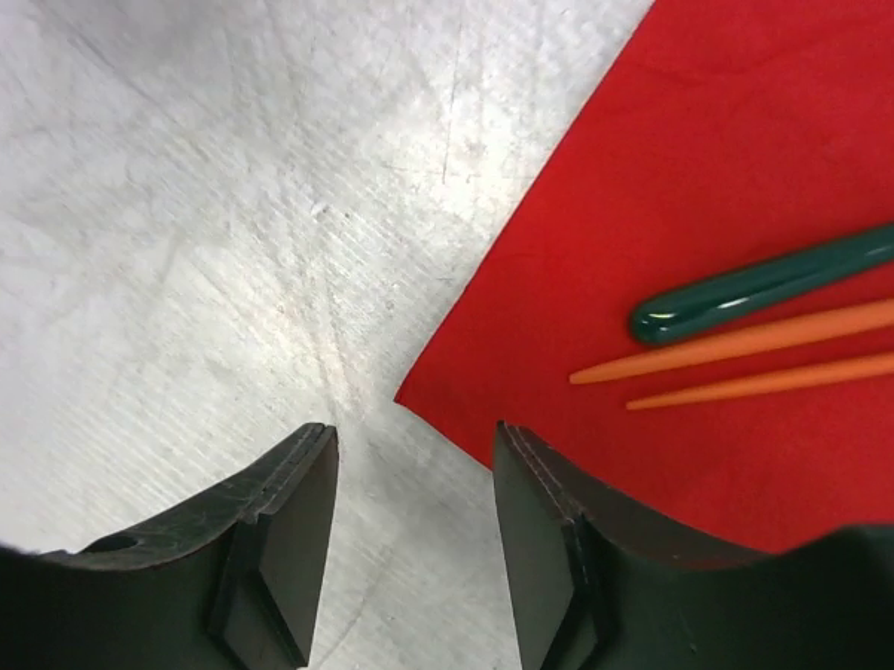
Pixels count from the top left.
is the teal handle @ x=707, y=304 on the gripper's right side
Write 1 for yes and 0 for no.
1
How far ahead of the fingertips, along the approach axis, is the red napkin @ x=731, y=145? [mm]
76 mm.
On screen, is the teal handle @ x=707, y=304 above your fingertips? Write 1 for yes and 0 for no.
1.
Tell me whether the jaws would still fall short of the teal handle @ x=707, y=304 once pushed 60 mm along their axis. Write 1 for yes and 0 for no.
0
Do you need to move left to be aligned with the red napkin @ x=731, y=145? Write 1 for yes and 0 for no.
0
